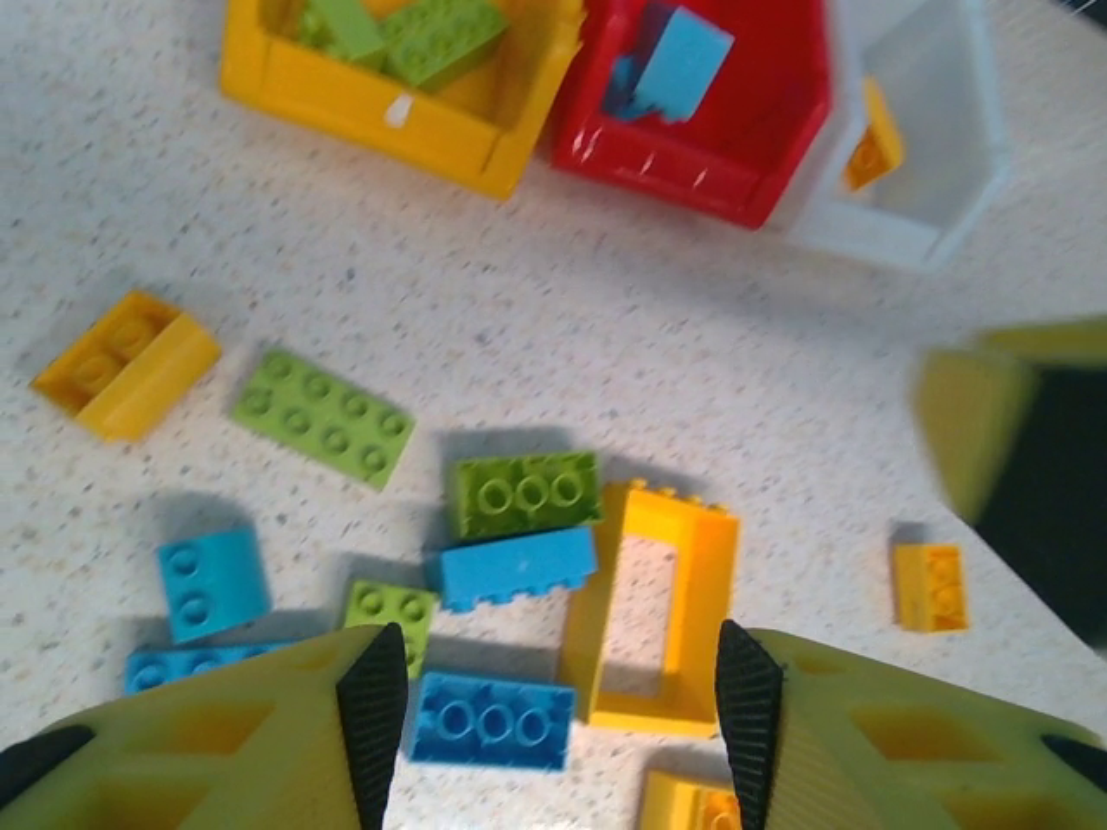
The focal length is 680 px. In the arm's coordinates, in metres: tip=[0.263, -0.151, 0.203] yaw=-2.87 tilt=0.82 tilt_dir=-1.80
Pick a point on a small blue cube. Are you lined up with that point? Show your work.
Small blue cube: at (211, 581)
Going straight down, the gripper lands at: (350, 601)
Error right in the image ≈ -0.047 m
Error up in the image ≈ 0.008 m
Image right, in the arm's axes = (cos(yaw), sin(yaw)) = (cos(-2.87), sin(-2.87)) = (-0.963, -0.268)
Image up, in the arm's axes = (-sin(yaw), cos(yaw)) = (0.268, -0.963)
Move = error right × image right + error up × image up = -0.047 × (-0.963, -0.268) + 0.008 × (0.268, -0.963) = (0.047, 0.005) m
New position = tip + move = (0.263, -0.151) + (0.047, 0.005) = (0.310, -0.146) m
Distance to move = √(0.047² + 0.005²) = 0.047 m
Lined up (within 0.02 m)? 0.047 ≥ 0.02, so no
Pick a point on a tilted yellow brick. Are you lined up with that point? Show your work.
Tilted yellow brick: at (125, 363)
Going straight down, the gripper lands at: (350, 601)
Error right in the image ≈ -0.080 m
Error up in the image ≈ 0.078 m
Image right, in the arm's axes = (cos(yaw), sin(yaw)) = (cos(-2.87), sin(-2.87)) = (-0.963, -0.268)
Image up, in the arm's axes = (-sin(yaw), cos(yaw)) = (0.268, -0.963)
Move = error right × image right + error up × image up = -0.080 × (-0.963, -0.268) + 0.078 × (0.268, -0.963) = (0.098, -0.054) m
New position = tip + move = (0.263, -0.151) + (0.098, -0.054) = (0.361, -0.205) m
Distance to move = √(0.098² + (-0.054)²) = 0.112 m
Lined up (within 0.02 m)? 0.112 ≥ 0.02, so no
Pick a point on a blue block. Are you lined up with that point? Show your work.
Blue block: at (514, 566)
Going straight down, the gripper lands at: (350, 601)
Error right in the image ≈ 0.059 m
Error up in the image ≈ 0.014 m
Image right, in the arm's axes = (cos(yaw), sin(yaw)) = (cos(-2.87), sin(-2.87)) = (-0.963, -0.268)
Image up, in the arm's axes = (-sin(yaw), cos(yaw)) = (0.268, -0.963)
Move = error right × image right + error up × image up = 0.059 × (-0.963, -0.268) + 0.014 × (0.268, -0.963) = (-0.053, -0.029) m
New position = tip + move = (0.263, -0.151) + (-0.053, -0.029) = (0.210, -0.180) m
Distance to move = √((-0.053)² + (-0.029)²) = 0.060 m
Lined up (within 0.02 m)? 0.060 ≥ 0.02, so no
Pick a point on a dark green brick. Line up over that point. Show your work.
Dark green brick: at (524, 493)
Going straight down, the gripper lands at: (350, 601)
Error right in the image ≈ 0.068 m
Error up in the image ≈ 0.043 m
Image right, in the arm's axes = (cos(yaw), sin(yaw)) = (cos(-2.87), sin(-2.87)) = (-0.963, -0.268)
Image up, in the arm's axes = (-sin(yaw), cos(yaw)) = (0.268, -0.963)
Move = error right × image right + error up × image up = 0.068 × (-0.963, -0.268) + 0.043 × (0.268, -0.963) = (-0.054, -0.060) m
New position = tip + move = (0.263, -0.151) + (-0.054, -0.060) = (0.209, -0.211) m
Distance to move = √((-0.054)² + (-0.060)²) = 0.081 m
Lined up to begin with (within 0.02 m)? 0.081 ≥ 0.02, so no
